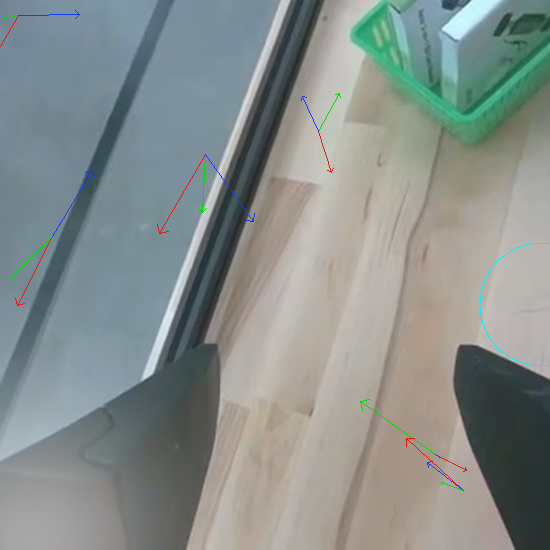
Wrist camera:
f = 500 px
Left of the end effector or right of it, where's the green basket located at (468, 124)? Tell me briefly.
Right, that's it.
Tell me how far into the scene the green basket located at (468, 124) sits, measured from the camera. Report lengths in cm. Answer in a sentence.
It's about 29.3 centimetres away.
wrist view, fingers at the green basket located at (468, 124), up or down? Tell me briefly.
Needs to go up.
